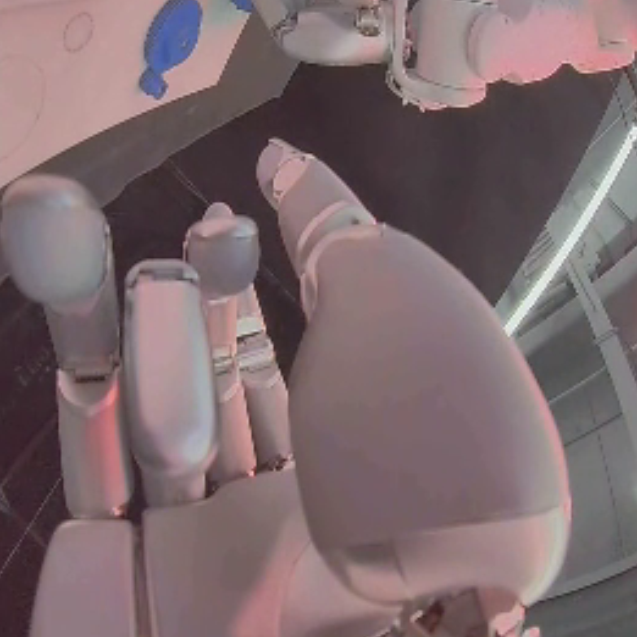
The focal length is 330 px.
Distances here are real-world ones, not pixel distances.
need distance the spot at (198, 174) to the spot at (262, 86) 33.4 cm
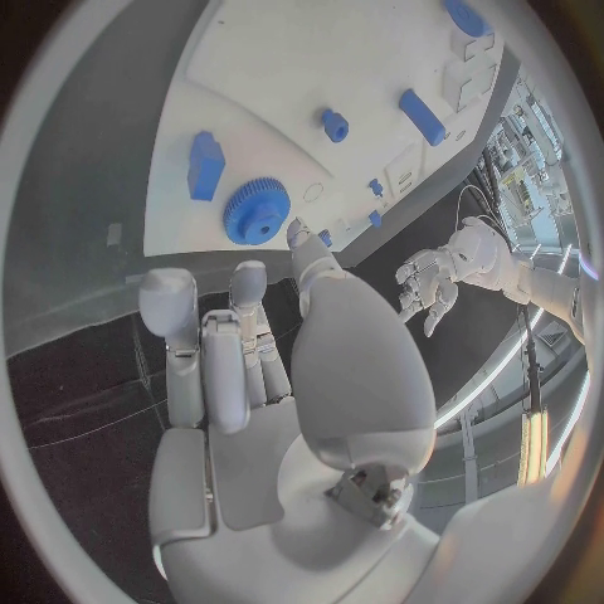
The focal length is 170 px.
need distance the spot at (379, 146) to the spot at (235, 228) 15.3 cm
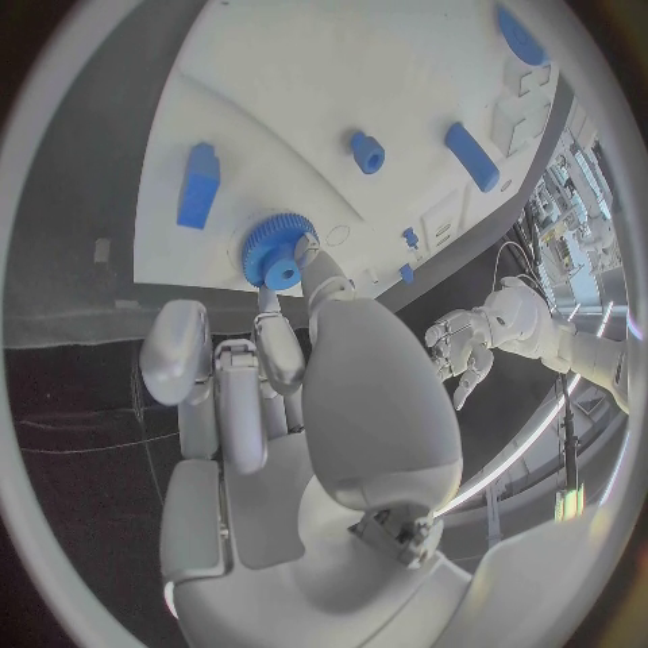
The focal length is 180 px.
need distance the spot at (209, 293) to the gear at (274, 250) 8.4 cm
